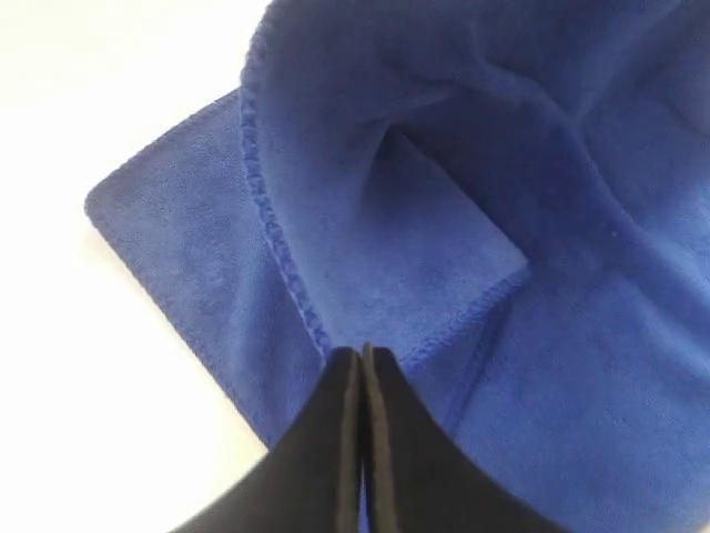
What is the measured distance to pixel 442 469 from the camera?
7.2cm

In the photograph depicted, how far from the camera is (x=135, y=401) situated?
23.5 centimetres

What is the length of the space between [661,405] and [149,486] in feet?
0.75

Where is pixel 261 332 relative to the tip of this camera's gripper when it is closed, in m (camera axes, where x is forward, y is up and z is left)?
(0.118, -0.007, 0.042)

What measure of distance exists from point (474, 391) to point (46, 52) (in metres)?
0.26

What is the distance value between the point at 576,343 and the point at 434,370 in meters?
0.07

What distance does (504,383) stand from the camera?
250mm

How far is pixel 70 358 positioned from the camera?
0.23 meters

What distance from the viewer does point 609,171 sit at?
27.2 cm

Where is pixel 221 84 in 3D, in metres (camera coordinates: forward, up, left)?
(0.270, 0.077, 0.065)

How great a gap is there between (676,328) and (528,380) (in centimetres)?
7.9

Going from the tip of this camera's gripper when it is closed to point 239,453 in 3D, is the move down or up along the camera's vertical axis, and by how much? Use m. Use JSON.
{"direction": "down", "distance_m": 0.059}

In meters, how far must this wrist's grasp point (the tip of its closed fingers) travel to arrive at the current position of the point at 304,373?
0.12

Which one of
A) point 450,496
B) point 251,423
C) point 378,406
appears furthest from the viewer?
point 251,423

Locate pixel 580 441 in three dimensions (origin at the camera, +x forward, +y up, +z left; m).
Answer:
(0.247, -0.089, -0.102)

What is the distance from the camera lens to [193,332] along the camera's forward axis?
0.771 ft

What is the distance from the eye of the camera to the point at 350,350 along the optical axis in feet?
0.37

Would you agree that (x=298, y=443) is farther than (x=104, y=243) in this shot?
No

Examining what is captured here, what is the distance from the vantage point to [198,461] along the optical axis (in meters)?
0.23

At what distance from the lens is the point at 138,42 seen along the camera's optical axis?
27.0 cm

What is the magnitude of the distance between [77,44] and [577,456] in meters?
0.30

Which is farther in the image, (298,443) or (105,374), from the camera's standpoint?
(105,374)

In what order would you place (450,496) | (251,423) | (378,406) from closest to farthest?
(450,496), (378,406), (251,423)

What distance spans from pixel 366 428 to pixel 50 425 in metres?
0.19

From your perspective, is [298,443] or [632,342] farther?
[632,342]

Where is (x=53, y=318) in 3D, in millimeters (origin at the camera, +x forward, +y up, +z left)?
(238, -33, 129)

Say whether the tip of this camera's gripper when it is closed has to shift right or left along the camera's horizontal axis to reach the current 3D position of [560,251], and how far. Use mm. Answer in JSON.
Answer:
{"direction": "right", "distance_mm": 100}
